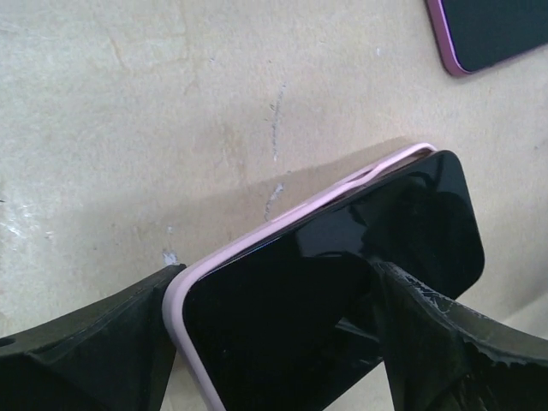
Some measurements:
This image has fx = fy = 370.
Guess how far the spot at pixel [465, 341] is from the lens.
Somewhere near 6.9 centimetres.

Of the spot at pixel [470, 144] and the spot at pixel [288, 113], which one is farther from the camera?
The spot at pixel [470, 144] lies farther out.

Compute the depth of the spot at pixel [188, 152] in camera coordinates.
Roughly 15.3 centimetres.

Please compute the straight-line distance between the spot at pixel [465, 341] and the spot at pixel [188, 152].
Just about 12.1 centimetres.

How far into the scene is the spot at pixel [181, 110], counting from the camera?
15.2 centimetres.

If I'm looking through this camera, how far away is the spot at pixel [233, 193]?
That's 16.0 centimetres.

